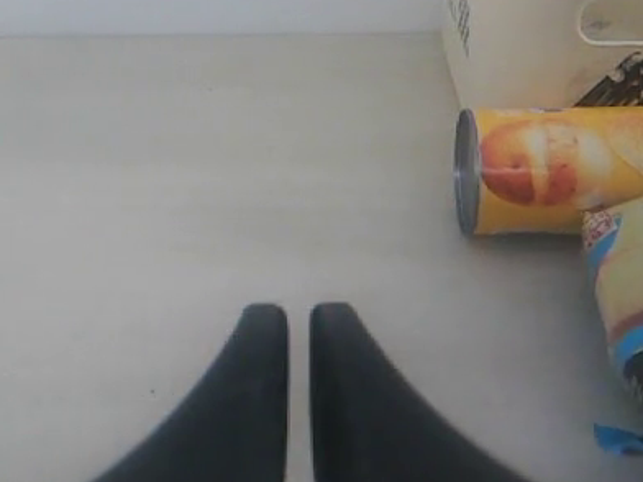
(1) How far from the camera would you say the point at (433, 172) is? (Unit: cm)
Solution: 50.1 cm
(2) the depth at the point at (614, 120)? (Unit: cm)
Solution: 40.9 cm
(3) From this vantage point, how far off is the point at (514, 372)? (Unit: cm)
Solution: 37.1 cm
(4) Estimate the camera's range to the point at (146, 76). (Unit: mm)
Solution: 612 mm
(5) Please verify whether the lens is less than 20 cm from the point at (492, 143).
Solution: No
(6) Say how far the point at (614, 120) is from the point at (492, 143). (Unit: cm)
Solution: 6.3 cm
